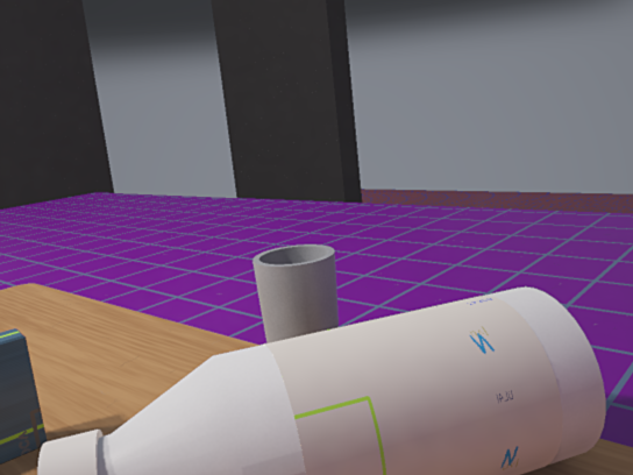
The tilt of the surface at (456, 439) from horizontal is 81 deg.
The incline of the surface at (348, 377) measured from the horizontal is 36 deg.
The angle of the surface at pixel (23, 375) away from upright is 0 deg.
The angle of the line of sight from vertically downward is 78 deg.
